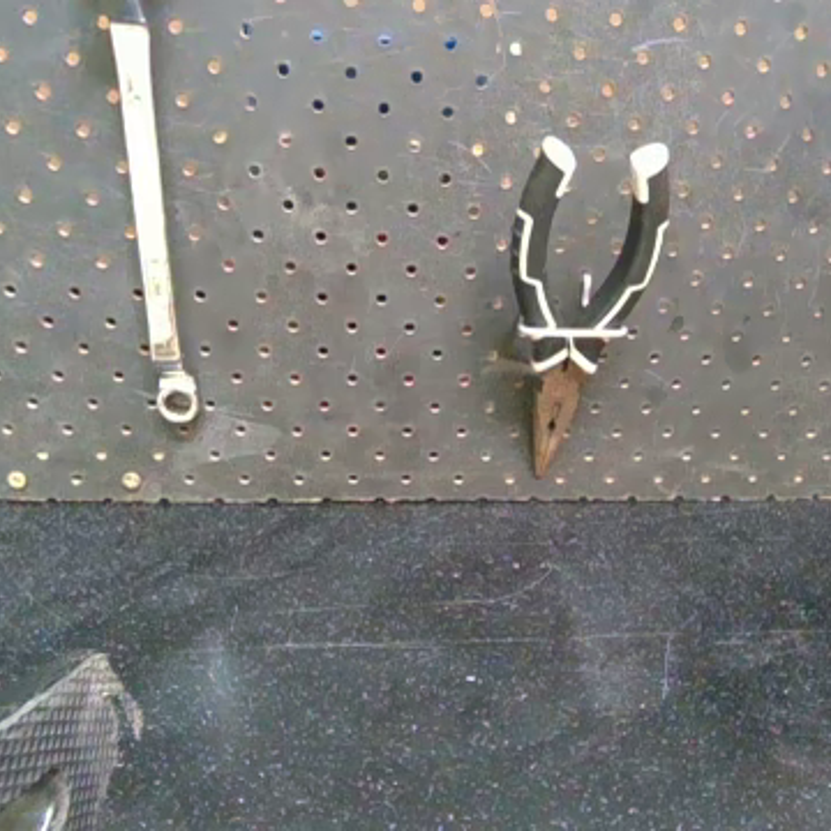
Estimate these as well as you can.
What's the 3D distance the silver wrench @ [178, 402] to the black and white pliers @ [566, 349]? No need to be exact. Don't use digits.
Eighteen centimetres
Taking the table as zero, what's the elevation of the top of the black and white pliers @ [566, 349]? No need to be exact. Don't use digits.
Seventeen centimetres
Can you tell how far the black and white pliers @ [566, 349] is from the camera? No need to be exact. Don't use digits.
Thirty-two centimetres
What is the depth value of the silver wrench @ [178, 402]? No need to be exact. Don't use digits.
Thirty-four centimetres
